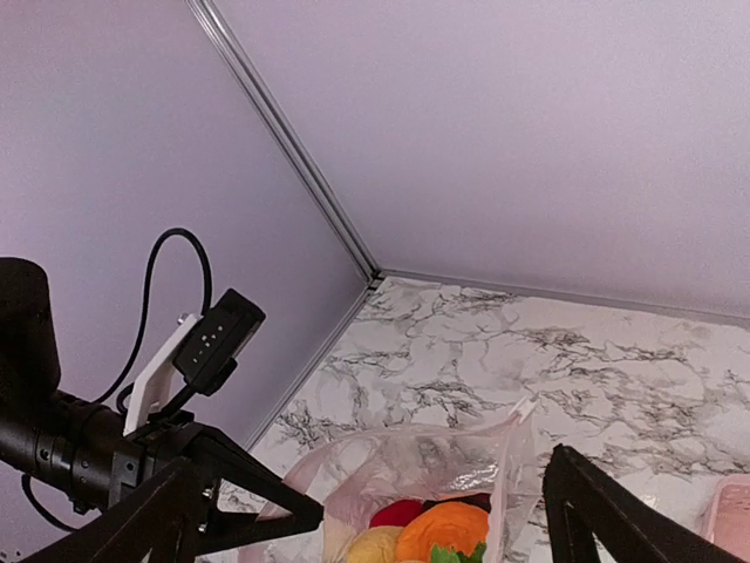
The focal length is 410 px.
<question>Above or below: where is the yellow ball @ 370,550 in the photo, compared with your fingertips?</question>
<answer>below</answer>
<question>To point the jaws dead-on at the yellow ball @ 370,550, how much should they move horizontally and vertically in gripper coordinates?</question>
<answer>right: 0.4 cm and down: 24.5 cm</answer>
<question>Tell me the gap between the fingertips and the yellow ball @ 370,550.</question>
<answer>around 26.4 cm</answer>
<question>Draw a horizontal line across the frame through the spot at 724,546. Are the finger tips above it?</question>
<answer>yes</answer>
